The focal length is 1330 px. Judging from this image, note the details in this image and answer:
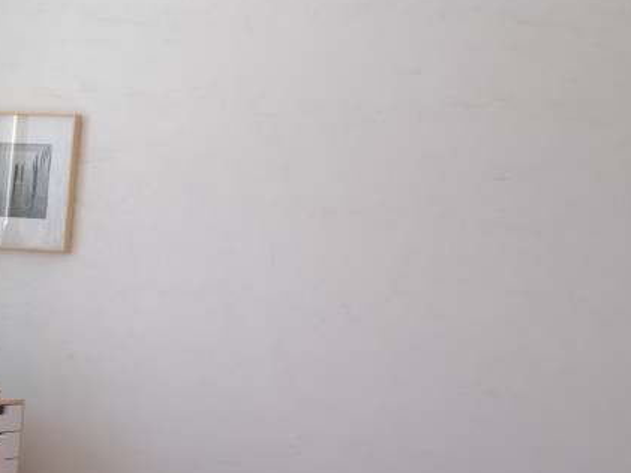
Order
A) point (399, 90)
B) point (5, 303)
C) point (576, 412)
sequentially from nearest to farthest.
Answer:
point (576, 412)
point (399, 90)
point (5, 303)

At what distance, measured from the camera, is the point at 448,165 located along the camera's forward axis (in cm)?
465

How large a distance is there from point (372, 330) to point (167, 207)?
2.99 feet

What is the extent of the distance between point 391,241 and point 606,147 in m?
0.80

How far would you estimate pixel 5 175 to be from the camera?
5.11 m

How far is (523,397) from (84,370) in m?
1.65

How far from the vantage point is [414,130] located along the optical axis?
4.70 m

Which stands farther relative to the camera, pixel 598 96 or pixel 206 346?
pixel 206 346

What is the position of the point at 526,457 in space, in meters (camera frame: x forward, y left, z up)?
(4.48, -0.72, -0.75)

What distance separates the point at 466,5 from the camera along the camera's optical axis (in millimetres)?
4690

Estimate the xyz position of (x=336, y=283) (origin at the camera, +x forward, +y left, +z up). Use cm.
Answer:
(473, -7, -17)

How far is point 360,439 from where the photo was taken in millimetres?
4654

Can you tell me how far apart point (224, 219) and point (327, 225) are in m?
0.40

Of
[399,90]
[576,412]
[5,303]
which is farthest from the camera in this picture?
[5,303]

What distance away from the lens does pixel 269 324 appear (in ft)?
15.7

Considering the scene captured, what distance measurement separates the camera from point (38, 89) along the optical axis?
5153 mm

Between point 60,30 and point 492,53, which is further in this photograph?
point 60,30

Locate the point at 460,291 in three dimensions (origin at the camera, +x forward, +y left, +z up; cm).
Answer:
(460, -50, -19)

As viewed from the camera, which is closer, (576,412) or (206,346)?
(576,412)

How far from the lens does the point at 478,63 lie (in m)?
4.66

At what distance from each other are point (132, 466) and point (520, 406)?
1.46 m

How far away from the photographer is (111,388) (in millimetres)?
4949

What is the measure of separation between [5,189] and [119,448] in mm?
1087
